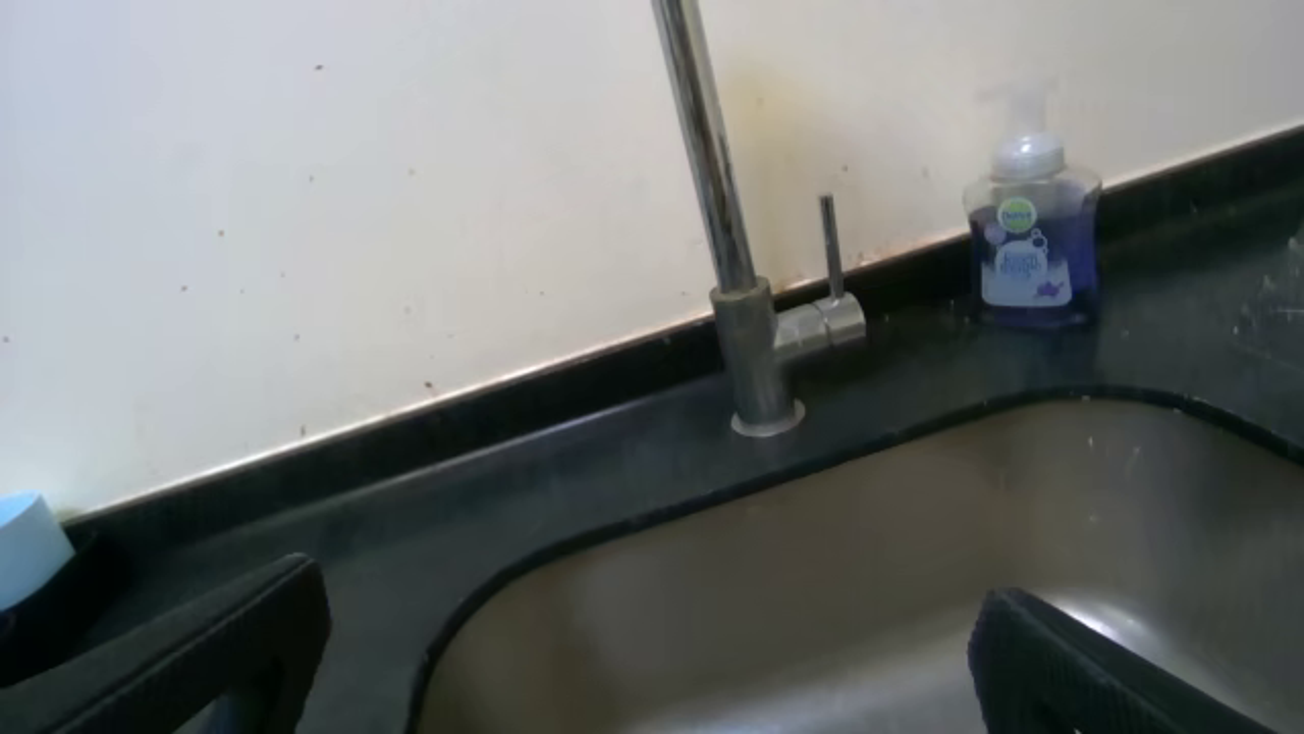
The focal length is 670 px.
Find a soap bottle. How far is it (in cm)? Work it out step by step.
Position in the image: (1038, 227)
Edge pixels: (1028, 325), (1036, 94)
Size in pixels = √((1036 − 1028)² + (325 − 94)²) = 231 px
Real size ≈ 14.8 cm
Distance = focal length × real size / size in pixels = 670 × 14.8 / 231 = 42.9 cm
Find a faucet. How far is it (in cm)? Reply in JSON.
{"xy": [714, 204], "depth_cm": 36.8}
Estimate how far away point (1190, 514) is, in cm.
32.9
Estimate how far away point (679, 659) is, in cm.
39.0
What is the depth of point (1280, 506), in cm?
28.9
